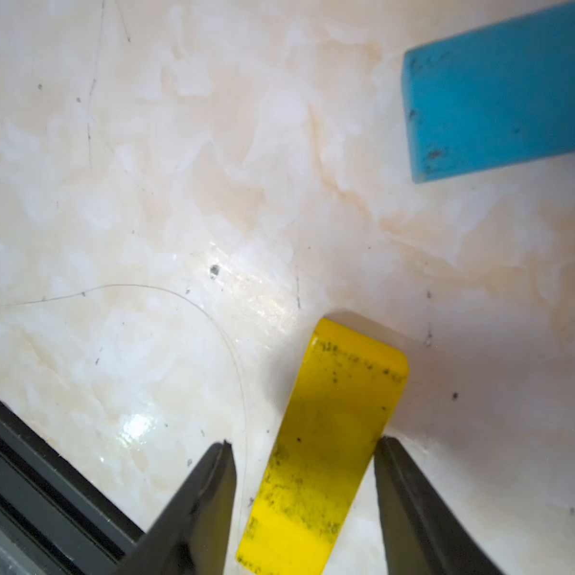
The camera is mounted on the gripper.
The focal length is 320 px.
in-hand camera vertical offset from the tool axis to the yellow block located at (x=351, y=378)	Up by 2.0 centimeters.
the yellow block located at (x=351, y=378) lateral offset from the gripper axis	Right by 1.4 centimeters.
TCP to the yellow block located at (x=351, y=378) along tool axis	1.1 centimeters.
